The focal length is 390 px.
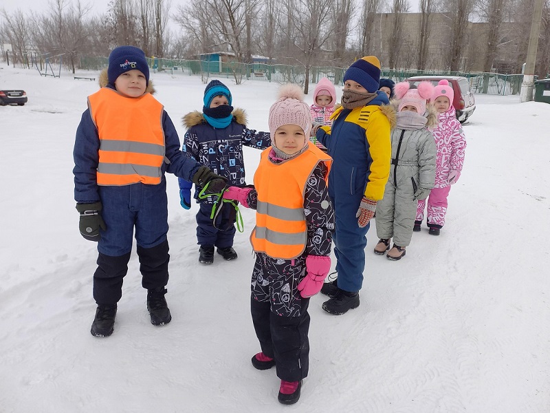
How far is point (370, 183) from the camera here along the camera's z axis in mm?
2828

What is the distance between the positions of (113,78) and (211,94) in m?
1.05

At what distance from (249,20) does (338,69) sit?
969cm

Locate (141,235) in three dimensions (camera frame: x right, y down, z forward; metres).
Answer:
(-0.95, 0.21, 2.74)

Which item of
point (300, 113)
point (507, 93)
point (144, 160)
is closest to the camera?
point (300, 113)

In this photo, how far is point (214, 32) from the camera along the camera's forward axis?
3341 cm

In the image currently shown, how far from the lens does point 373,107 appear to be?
2836 mm

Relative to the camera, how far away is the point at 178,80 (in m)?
28.8

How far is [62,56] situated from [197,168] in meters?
37.1

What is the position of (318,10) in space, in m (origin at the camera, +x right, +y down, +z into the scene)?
(2.72, -12.18, 23.98)

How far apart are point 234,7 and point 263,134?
109 feet

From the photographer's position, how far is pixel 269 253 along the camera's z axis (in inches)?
86.2

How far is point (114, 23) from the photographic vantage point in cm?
3738

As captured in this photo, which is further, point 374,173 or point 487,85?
point 487,85

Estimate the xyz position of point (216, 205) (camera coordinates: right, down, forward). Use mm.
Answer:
(-424, -7, 2779)

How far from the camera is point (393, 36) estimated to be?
33.3 metres

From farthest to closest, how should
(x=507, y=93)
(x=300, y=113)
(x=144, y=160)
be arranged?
1. (x=507, y=93)
2. (x=144, y=160)
3. (x=300, y=113)

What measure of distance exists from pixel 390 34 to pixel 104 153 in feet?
126

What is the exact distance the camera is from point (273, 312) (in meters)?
2.23

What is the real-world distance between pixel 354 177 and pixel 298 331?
4.18 feet

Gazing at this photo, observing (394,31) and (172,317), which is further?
(394,31)

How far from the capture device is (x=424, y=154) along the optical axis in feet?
12.4
